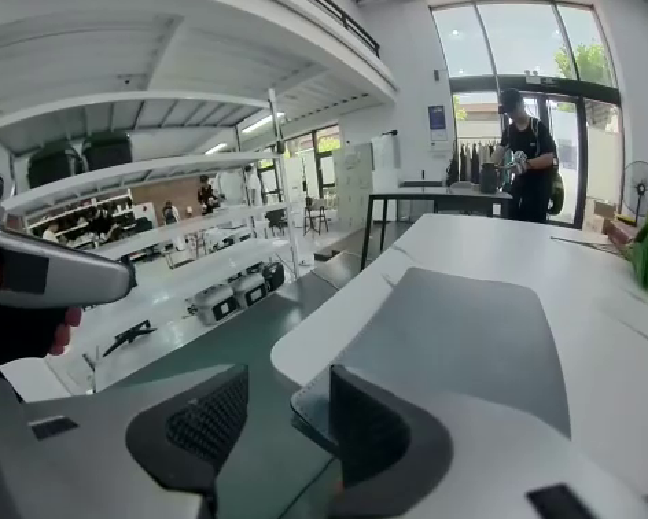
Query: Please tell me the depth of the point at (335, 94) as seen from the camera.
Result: about 366.2 centimetres
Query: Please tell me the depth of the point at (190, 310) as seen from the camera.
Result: about 202.9 centimetres
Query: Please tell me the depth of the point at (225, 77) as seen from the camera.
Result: about 220.7 centimetres
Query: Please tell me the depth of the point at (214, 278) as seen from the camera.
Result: about 140.3 centimetres
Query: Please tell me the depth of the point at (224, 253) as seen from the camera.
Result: about 188.4 centimetres
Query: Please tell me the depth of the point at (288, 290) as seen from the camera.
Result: about 194.7 centimetres
